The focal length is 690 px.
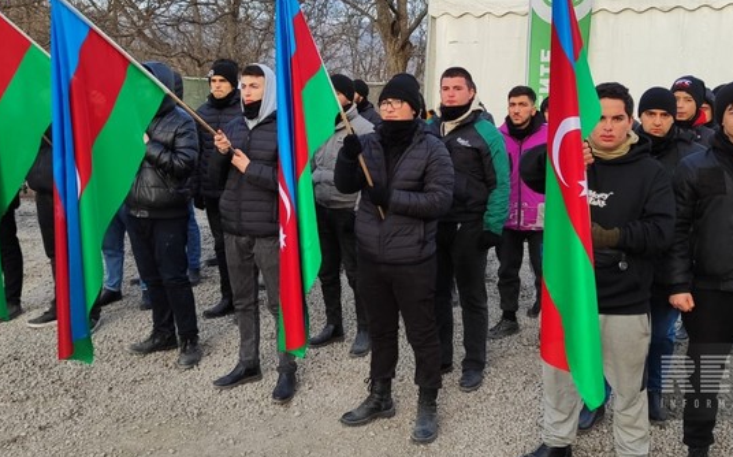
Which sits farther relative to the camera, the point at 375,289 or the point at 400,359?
the point at 400,359

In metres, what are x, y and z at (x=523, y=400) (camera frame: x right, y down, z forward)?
(0.91, 0.99, 4.03)

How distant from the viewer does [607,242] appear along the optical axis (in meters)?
2.89

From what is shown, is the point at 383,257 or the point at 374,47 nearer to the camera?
the point at 383,257

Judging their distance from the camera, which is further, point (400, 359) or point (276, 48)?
point (400, 359)

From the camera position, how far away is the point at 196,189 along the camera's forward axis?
5.33m

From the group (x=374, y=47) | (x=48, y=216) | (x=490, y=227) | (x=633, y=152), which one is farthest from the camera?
(x=374, y=47)

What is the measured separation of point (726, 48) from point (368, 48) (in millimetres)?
20486

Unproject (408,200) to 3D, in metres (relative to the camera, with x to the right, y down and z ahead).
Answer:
(0.20, -0.14, 3.32)

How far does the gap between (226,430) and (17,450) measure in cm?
102

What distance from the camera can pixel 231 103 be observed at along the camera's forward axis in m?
5.12

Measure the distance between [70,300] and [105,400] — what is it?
0.73m

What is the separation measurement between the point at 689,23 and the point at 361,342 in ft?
17.0

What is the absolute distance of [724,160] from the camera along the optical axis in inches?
112

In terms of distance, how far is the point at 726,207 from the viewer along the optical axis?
283 cm

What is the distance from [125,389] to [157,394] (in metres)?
0.23

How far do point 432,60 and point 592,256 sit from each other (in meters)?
5.75

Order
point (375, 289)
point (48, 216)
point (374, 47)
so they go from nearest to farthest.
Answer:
point (375, 289) → point (48, 216) → point (374, 47)

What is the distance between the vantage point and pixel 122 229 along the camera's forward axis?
5880mm

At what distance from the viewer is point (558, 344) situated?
2928 mm

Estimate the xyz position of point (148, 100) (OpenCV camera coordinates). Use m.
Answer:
(-1.24, -0.73, 3.92)

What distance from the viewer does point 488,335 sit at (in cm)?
505

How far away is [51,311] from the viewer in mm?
5495
